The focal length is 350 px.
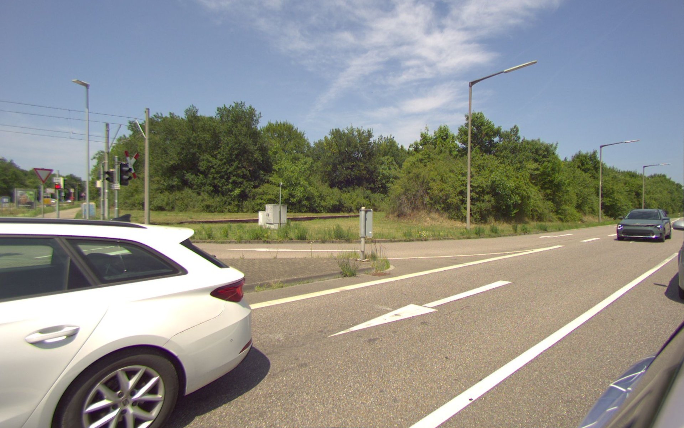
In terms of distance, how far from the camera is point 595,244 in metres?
15.0

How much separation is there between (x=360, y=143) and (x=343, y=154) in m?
4.26

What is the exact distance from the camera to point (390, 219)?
29.4m

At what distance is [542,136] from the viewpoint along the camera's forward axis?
1622 inches

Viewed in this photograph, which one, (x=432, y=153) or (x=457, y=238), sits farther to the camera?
(x=432, y=153)

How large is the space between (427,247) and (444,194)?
14135mm

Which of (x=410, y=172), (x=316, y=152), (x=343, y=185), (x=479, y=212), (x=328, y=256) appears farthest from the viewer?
(x=316, y=152)

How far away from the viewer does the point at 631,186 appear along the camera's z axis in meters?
59.5

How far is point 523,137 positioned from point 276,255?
29.8m

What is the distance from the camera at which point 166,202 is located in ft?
129

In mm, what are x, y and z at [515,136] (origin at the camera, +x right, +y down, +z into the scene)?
(16202, -6412, 32176)

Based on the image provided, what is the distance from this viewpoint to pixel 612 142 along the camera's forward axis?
39299 millimetres

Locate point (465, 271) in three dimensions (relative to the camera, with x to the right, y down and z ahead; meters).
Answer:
(3.08, 1.43, 8.54)

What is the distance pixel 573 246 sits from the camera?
14350mm

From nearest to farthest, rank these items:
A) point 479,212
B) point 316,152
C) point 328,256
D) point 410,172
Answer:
point 328,256 → point 479,212 → point 410,172 → point 316,152

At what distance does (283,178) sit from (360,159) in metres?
15.9

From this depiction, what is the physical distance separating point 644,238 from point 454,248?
1176cm

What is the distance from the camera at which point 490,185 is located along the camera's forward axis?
2805 centimetres

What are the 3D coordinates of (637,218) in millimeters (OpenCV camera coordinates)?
(14878, 396, 17540)

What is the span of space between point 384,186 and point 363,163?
5527 millimetres

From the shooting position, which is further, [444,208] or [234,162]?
[234,162]

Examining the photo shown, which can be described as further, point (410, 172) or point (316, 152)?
point (316, 152)

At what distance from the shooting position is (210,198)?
4066 centimetres
